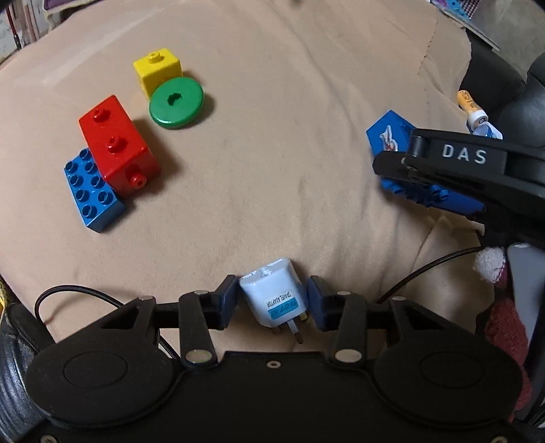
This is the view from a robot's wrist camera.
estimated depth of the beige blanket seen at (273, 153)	19.9 centimetres
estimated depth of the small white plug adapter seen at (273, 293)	13.2 centimetres
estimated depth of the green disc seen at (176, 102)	19.2 centimetres
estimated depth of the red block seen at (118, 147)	14.1 centimetres
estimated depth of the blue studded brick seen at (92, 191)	14.9 centimetres
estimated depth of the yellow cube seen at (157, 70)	17.4 centimetres
